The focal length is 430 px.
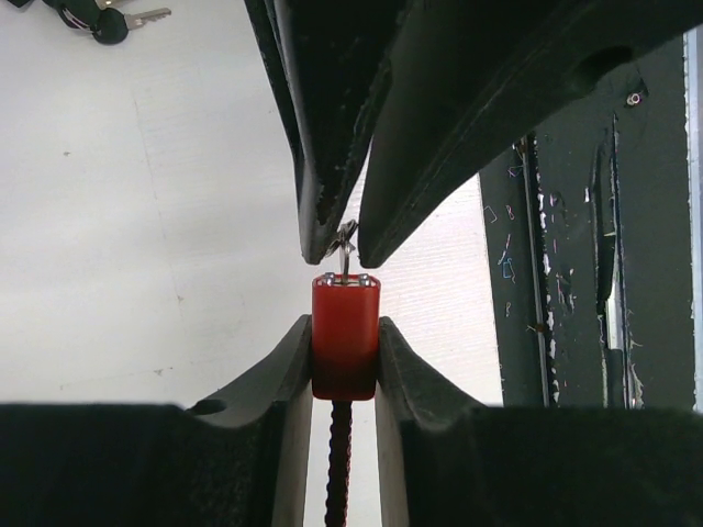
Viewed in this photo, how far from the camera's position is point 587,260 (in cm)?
33.5

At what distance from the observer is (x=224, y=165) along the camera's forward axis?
1.013 ft

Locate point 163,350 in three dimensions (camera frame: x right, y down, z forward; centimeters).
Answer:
(-14.7, 6.3, 32.7)

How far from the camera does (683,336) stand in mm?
345

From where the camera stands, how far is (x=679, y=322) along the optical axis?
0.343 meters

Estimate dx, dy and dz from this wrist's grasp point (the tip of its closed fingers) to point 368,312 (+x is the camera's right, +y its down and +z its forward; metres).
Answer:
(0.008, -0.007, -0.037)

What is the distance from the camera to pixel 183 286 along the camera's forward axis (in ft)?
1.051

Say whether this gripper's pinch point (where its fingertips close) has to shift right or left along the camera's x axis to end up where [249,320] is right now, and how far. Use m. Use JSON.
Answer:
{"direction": "left", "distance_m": 0.076}

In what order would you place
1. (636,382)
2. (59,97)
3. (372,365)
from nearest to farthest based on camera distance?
(372,365), (59,97), (636,382)

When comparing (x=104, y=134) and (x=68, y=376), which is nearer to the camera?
(x=104, y=134)

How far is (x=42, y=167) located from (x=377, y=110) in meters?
0.326

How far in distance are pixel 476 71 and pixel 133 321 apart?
325 millimetres

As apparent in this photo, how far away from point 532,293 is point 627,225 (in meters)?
0.089

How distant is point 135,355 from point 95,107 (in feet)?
0.600

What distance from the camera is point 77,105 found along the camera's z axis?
0.971 feet

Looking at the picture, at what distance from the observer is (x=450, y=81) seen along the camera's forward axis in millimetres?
69

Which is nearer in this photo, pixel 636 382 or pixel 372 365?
pixel 372 365

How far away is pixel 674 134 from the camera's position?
0.321 m

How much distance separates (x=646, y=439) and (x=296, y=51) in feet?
0.196

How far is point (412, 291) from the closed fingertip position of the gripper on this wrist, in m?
0.189

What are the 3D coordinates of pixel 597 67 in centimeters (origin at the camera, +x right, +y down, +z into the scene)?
(3.7, -3.1, 6.5)

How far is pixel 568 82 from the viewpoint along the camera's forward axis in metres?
0.067

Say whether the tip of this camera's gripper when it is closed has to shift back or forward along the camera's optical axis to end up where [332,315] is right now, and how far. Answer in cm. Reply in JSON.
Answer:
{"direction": "back", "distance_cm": 3.8}

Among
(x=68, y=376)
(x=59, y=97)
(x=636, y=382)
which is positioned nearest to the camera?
(x=59, y=97)

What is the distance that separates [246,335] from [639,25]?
12.20 inches

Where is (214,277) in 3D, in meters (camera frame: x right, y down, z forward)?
(-0.104, 0.006, 0.321)

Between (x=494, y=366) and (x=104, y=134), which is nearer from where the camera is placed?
(x=104, y=134)
